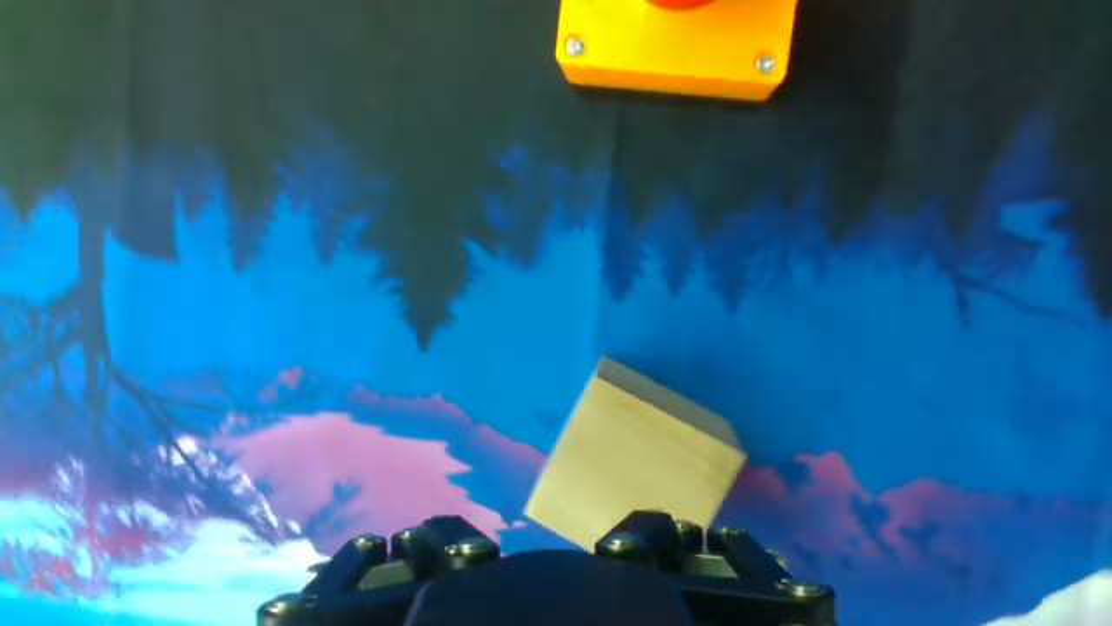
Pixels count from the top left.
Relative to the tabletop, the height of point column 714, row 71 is 2.5 inches.
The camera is 13.2 inches above the tabletop.
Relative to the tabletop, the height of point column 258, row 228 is 0.0 inches.
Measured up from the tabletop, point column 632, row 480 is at 2.2 inches.
